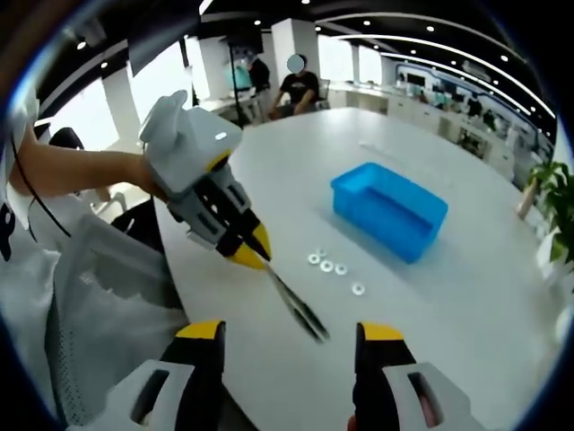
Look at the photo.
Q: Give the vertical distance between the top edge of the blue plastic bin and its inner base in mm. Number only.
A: 50
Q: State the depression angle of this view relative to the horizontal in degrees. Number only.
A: 42
